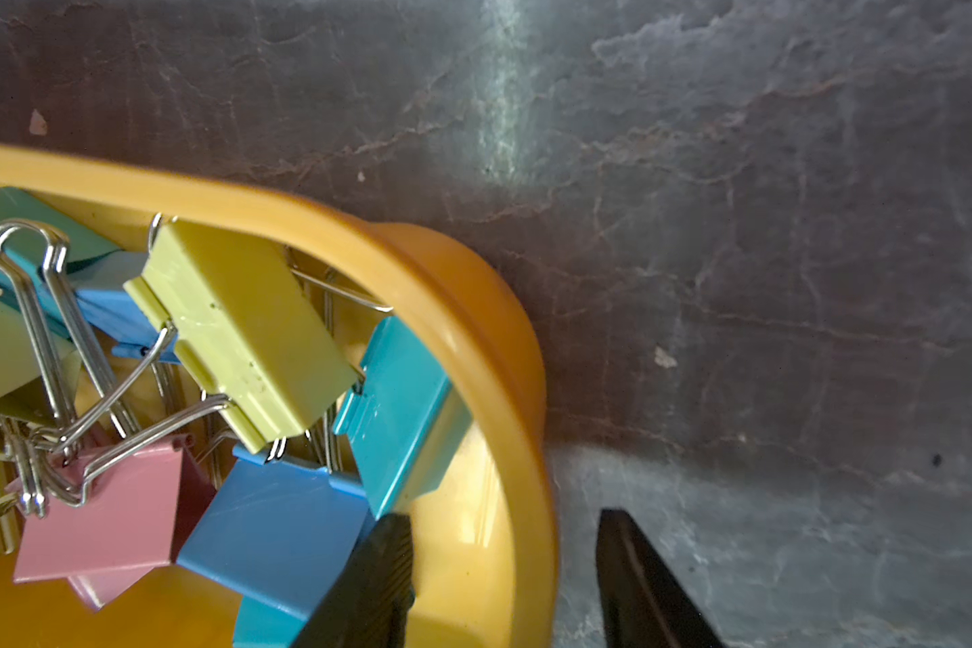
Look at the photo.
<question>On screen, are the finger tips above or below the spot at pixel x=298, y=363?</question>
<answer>below</answer>
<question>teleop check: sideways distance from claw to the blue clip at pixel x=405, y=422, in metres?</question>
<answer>left by 0.023</answer>
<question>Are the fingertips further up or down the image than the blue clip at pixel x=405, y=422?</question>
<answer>down</answer>
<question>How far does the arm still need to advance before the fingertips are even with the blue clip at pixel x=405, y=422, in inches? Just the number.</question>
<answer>0.8</answer>
